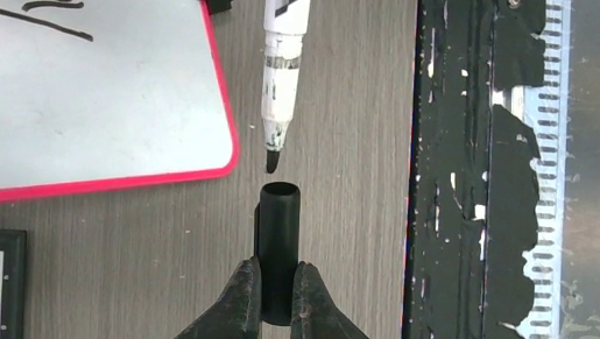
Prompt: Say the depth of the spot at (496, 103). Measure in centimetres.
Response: 42.4 cm

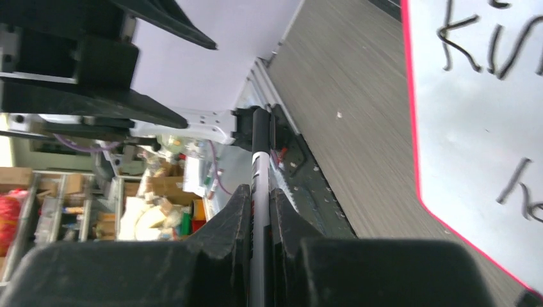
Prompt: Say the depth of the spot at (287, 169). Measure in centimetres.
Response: 64.6 cm

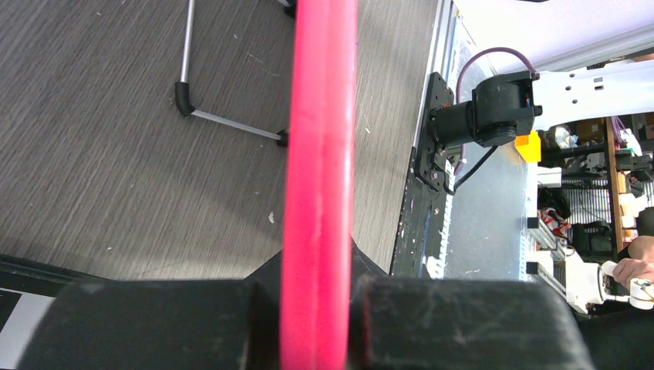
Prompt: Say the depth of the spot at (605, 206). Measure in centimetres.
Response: 314.2 cm

